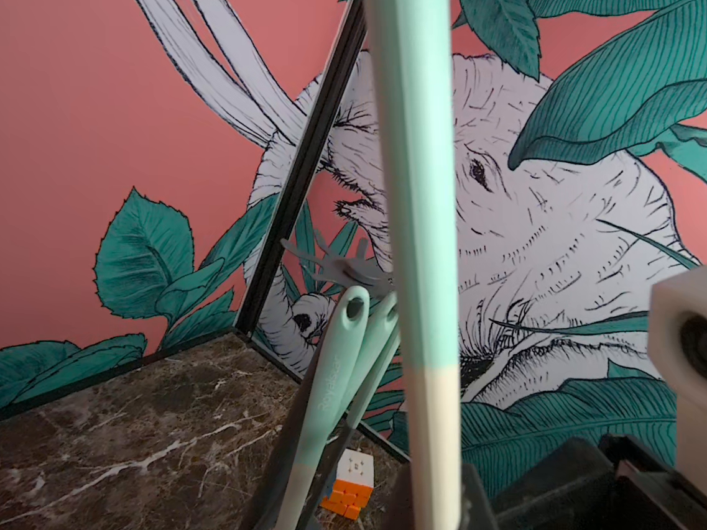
**Question:** Point (383, 455) is how far from the camera? I need it in cm.
**Answer:** 74.8

**Question:** Using depth, how far is point (284, 211) from point (351, 26)? I need it in cm.
**Answer:** 35.2

**Question:** Looking at this photo, what's the depth of point (284, 211)? I need it in cm.
**Answer:** 88.2

**Question:** Check whether the distance from the camera to point (419, 470) is below 4 cm. (yes/no)
**Answer:** No

**Question:** In terms of distance from the camera, by what margin does point (308, 142) exceed point (617, 271)? I need it in cm.
**Answer:** 24.1

**Question:** Based on this photo, what's the distance between point (419, 470) and point (383, 455)? I need it in cm.
**Answer:** 73.9

**Question:** Is point (351, 26) in front of point (448, 407), as seen from the camera? (yes/no)
**Answer:** No

